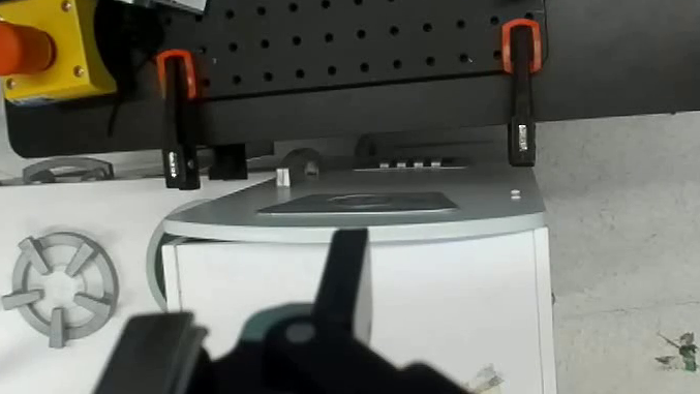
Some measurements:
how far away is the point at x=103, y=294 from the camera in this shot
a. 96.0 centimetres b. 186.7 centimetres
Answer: a. 96.0 centimetres
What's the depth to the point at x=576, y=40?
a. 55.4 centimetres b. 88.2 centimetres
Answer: a. 55.4 centimetres
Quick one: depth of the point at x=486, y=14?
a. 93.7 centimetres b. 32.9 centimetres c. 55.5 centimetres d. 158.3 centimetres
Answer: c. 55.5 centimetres
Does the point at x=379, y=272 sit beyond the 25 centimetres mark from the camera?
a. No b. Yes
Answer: b. Yes
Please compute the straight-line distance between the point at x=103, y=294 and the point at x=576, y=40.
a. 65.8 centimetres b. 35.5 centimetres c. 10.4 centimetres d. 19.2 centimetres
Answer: a. 65.8 centimetres
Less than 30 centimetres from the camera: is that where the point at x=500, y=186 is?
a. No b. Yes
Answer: a. No
